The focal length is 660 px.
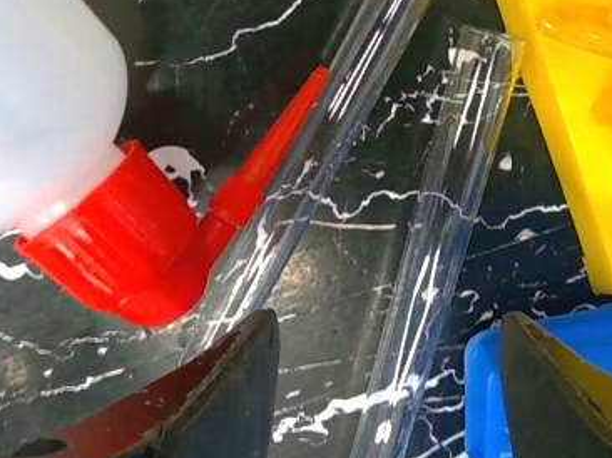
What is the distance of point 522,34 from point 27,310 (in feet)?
0.52

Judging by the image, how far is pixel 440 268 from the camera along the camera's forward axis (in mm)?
206

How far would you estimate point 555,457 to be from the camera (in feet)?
0.30

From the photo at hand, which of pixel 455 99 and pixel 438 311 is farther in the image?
pixel 438 311

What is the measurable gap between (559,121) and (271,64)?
0.269 feet

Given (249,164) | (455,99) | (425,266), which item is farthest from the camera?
(425,266)

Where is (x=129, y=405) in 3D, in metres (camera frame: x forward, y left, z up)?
(0.094, 0.024, -0.024)

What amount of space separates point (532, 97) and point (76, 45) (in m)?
0.12

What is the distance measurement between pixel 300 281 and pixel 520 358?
9.7cm

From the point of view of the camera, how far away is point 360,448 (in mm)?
234

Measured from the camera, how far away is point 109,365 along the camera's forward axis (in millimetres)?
207

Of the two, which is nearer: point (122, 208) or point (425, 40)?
point (122, 208)

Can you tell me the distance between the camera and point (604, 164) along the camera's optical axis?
184 millimetres

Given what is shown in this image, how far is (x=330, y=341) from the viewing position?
0.703 feet

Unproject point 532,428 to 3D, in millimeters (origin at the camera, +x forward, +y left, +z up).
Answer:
(107, -38, -34)

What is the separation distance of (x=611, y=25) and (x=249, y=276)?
0.12m

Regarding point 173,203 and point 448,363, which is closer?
point 173,203

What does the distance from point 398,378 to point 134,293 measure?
0.11 metres

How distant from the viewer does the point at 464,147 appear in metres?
0.19

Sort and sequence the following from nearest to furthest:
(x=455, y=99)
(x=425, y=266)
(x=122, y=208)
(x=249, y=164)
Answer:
(x=122, y=208)
(x=249, y=164)
(x=455, y=99)
(x=425, y=266)

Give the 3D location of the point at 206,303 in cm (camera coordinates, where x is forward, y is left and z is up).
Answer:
(20.1, 2.9, -2.2)

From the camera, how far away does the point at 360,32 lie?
17.3cm

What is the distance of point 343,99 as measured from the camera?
0.18 meters
